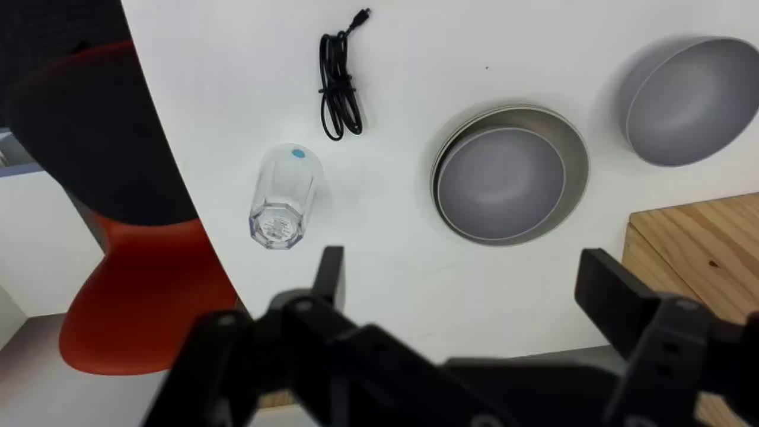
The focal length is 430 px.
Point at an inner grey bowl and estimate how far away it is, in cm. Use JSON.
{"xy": [510, 169], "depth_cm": 65.4}
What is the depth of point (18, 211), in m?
1.060
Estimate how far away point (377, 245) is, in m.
0.739
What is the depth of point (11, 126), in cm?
91.3
